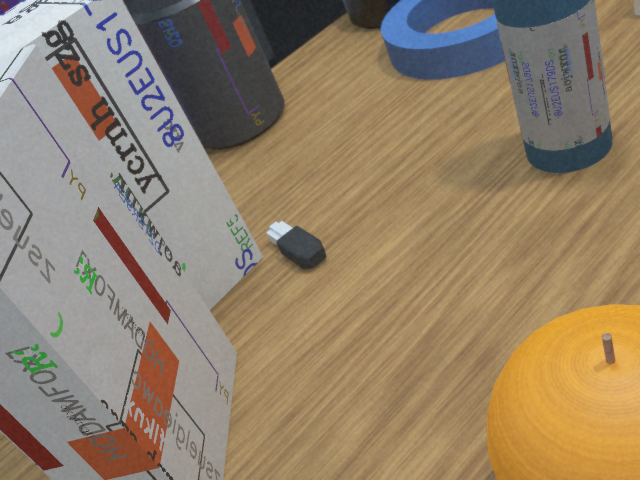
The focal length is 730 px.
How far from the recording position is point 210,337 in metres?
0.34

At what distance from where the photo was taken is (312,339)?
0.36m

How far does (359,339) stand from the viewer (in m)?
0.35

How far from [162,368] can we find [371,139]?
239 millimetres

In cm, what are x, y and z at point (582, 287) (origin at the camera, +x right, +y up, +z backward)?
(11.6, -2.1, -32.2)

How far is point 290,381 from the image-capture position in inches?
13.44

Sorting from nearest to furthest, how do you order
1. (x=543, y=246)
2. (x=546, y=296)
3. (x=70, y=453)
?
(x=70, y=453) → (x=546, y=296) → (x=543, y=246)

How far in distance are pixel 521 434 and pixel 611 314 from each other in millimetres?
45

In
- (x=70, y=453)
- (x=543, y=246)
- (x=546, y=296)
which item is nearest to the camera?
(x=70, y=453)

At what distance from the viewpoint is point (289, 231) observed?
0.41 m

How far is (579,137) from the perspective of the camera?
36.7cm

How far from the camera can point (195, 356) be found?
1.048ft

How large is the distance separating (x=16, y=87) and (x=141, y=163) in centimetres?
10.8

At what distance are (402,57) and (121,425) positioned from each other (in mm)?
345

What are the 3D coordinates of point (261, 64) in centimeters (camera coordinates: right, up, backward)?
(-4.1, 12.3, -51.4)

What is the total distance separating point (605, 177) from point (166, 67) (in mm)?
289

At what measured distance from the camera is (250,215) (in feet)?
1.50

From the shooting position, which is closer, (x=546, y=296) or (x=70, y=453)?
(x=70, y=453)

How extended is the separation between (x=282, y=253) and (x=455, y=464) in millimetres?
169

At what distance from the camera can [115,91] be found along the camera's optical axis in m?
0.33

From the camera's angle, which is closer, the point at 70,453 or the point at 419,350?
the point at 70,453

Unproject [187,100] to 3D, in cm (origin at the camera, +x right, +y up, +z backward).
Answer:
(-9.2, 9.7, -50.7)
